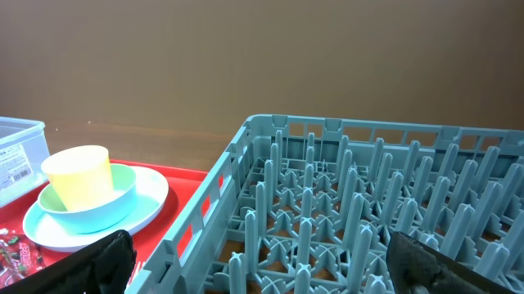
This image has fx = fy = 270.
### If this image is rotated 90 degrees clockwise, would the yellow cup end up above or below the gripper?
above

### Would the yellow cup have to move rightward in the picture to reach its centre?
yes

